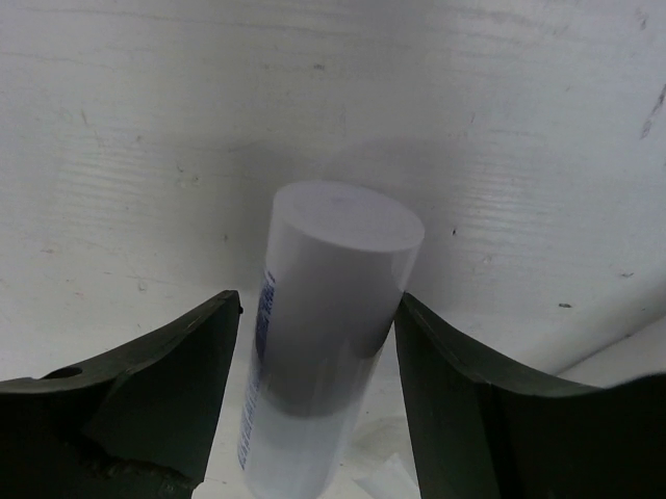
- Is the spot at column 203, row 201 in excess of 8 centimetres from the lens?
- Yes
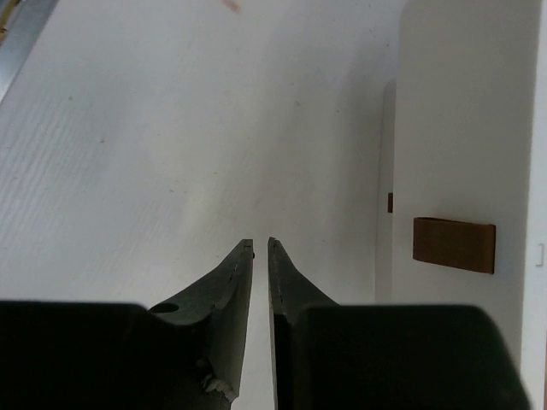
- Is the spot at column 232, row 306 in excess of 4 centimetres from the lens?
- Yes
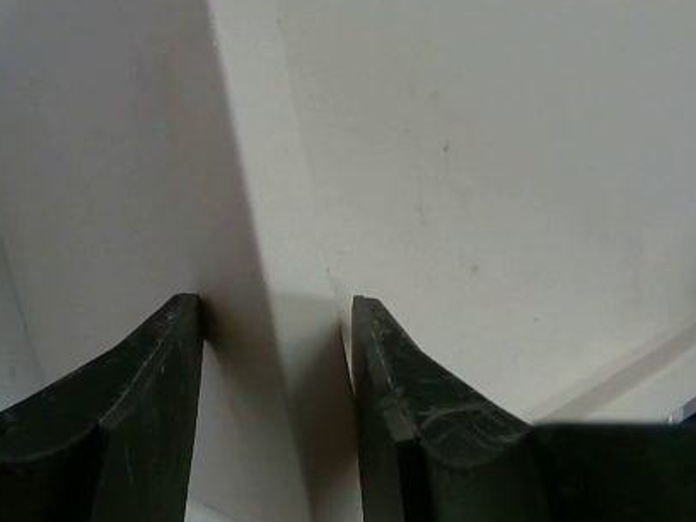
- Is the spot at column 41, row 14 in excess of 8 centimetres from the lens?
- Yes
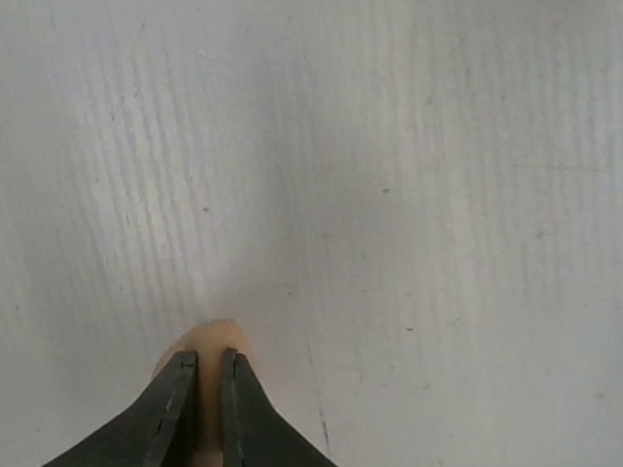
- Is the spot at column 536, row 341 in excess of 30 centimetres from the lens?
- No
